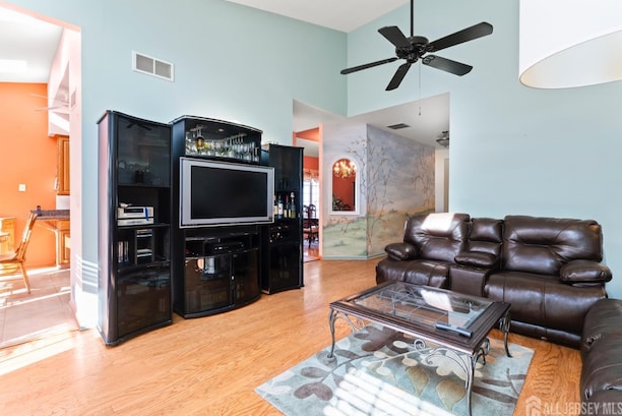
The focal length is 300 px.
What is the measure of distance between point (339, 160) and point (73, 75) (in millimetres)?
4492

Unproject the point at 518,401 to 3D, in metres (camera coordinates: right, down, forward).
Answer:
(1.26, 1.17, 1.85)

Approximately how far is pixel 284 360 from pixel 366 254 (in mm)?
4302

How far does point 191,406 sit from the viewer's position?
5.89 ft

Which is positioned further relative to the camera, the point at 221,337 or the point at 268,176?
the point at 268,176

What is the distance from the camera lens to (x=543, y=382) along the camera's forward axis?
203 cm

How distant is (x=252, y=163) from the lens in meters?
3.70

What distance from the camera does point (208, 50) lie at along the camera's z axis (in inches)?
145

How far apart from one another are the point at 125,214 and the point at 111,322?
3.03 ft

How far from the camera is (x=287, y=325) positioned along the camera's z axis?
293 centimetres

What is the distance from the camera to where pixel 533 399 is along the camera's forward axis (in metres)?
1.86

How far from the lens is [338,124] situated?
6287 millimetres

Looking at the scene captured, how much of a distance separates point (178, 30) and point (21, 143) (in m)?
3.95

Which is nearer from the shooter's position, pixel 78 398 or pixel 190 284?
pixel 78 398

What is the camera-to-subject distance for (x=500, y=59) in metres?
4.08

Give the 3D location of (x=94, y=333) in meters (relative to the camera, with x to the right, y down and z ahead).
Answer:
(-1.97, 1.14, 2.74)

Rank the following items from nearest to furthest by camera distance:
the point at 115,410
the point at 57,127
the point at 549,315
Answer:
the point at 115,410 < the point at 549,315 < the point at 57,127

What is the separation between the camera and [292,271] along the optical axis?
418cm

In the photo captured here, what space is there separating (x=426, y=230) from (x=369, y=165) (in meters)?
2.70

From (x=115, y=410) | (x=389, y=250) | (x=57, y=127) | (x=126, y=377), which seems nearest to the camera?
(x=115, y=410)

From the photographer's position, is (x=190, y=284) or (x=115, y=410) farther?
(x=190, y=284)

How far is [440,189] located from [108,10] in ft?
30.8

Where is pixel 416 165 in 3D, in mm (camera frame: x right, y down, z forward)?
(2699, -1097, 7856)
